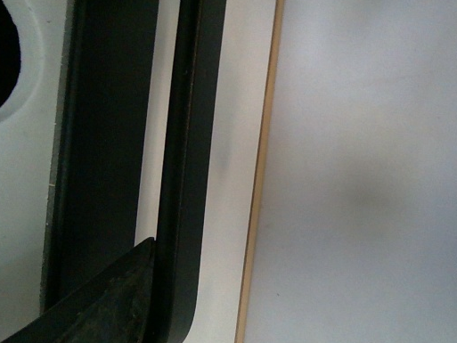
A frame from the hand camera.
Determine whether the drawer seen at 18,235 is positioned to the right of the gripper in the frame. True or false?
False.
